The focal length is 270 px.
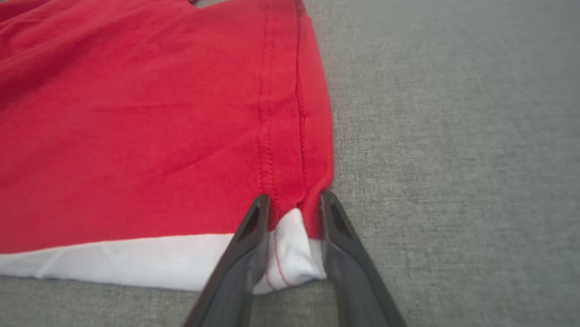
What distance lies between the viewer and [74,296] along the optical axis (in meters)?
0.09

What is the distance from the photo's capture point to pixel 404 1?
0.506 ft

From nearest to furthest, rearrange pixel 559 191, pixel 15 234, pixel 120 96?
pixel 559 191 → pixel 15 234 → pixel 120 96

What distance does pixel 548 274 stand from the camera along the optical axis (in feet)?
0.23

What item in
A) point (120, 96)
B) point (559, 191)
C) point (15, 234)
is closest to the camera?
point (559, 191)

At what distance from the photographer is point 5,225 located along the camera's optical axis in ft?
0.35

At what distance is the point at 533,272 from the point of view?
0.234ft

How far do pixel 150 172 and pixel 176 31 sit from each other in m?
0.09

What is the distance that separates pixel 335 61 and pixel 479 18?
0.08m

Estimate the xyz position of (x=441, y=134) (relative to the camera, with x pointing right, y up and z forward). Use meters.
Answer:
(0.056, 0.011, 0.099)

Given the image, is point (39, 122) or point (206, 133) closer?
point (206, 133)

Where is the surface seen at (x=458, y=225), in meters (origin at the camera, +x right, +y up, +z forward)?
(0.052, -0.019, 0.082)

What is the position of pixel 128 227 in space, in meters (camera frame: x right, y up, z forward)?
(-0.060, -0.024, 0.097)

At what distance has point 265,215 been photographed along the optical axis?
0.08 metres

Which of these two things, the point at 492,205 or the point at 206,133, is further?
the point at 206,133

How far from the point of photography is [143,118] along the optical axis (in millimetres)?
125

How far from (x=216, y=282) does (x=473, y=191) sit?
0.274 ft

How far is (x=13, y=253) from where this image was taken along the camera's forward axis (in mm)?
99

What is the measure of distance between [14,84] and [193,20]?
0.347 feet

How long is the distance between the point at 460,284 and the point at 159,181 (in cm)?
10.9

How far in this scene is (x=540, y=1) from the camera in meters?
0.14

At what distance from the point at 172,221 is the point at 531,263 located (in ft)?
0.38
